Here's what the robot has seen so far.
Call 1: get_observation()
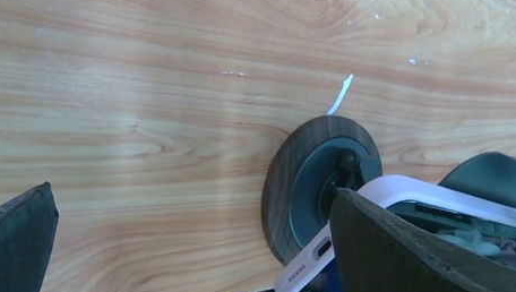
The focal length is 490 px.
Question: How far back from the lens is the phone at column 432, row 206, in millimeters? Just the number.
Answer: 189

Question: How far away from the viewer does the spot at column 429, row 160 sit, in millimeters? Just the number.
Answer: 360

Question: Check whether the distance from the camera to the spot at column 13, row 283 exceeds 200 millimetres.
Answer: No

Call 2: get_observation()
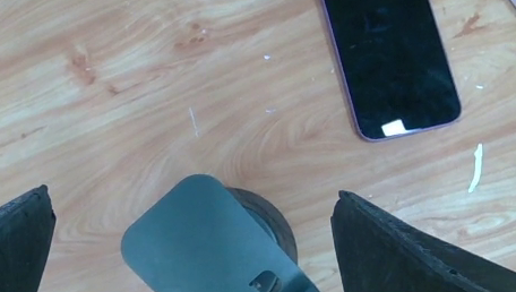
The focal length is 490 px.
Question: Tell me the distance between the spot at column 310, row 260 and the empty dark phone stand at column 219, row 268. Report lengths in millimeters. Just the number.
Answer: 90

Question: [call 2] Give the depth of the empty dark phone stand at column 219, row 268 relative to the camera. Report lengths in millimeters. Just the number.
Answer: 270

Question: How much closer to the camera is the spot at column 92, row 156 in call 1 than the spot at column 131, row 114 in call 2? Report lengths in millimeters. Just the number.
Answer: 152

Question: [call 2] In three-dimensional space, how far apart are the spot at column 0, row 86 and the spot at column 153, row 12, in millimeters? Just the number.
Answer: 132

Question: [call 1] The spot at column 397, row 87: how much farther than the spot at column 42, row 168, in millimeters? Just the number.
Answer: 138

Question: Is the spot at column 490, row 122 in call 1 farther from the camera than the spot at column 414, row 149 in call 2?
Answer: Yes

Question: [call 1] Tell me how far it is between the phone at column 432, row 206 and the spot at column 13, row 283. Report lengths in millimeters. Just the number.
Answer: 145

